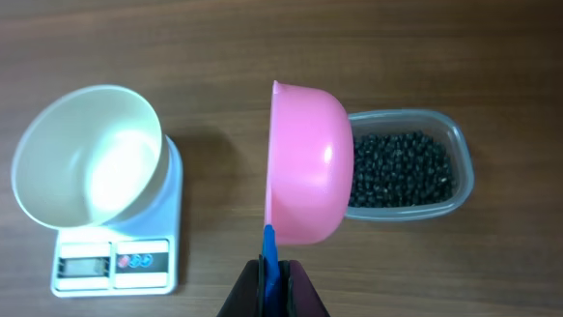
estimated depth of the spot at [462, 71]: 45.4 centimeters
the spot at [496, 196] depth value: 38.5 centimeters
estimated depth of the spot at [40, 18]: 55.7 centimeters
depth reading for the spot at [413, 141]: 36.9 centimeters
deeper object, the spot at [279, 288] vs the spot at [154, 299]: The spot at [154, 299]
